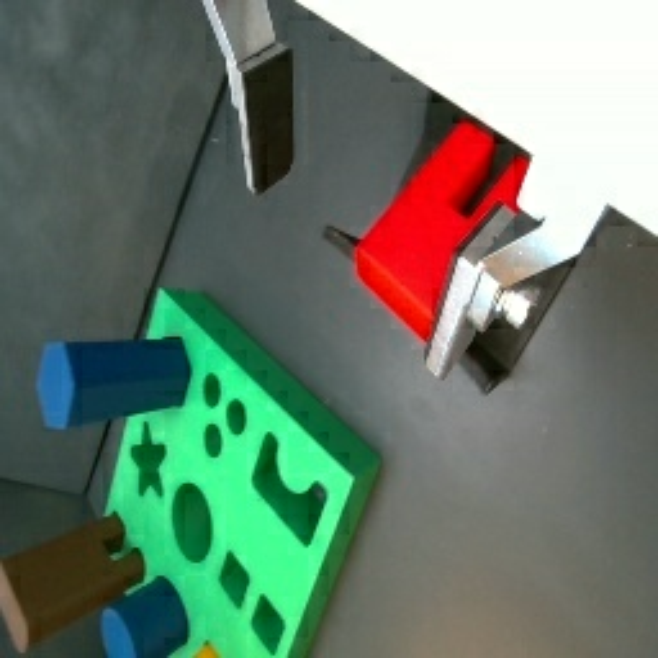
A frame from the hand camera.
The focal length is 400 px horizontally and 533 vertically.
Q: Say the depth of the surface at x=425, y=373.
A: ~0.295 meters
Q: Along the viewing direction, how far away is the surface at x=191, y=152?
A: ~0.407 meters
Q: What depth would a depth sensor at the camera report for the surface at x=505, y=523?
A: ~0.266 meters
